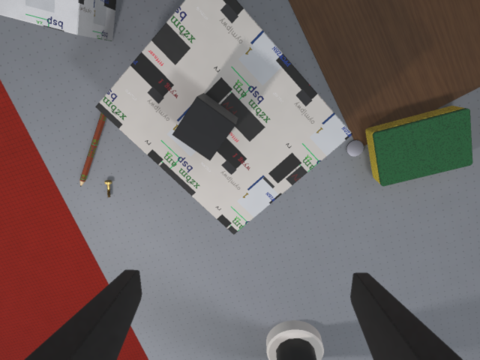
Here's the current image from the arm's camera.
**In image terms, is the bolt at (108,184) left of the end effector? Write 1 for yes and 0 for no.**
1

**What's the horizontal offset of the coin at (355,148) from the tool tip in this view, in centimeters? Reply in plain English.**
In the left-right direction, the coin at (355,148) is displaced from the claw by 14 cm to the right.

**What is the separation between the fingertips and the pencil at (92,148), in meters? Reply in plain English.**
From the end effector fingertips to the pencil at (92,148) it is 0.37 m.

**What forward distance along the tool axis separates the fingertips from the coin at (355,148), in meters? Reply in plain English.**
Measured along the approach axis, the fingertips are short of the coin at (355,148) by 0.30 m.

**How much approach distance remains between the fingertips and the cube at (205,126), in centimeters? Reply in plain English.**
The forward distance from the fingertips along the gripper's axis to the cube at (205,126) is 18 cm.

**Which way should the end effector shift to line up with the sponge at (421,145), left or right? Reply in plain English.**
The lateral correction needed for the sponge at (421,145) is to the right.

